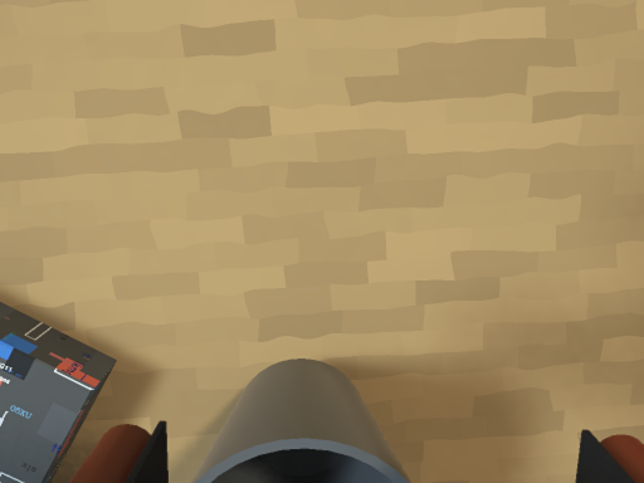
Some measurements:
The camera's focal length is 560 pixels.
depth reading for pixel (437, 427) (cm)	24.5
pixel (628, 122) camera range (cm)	22.4
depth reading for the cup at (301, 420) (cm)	16.5
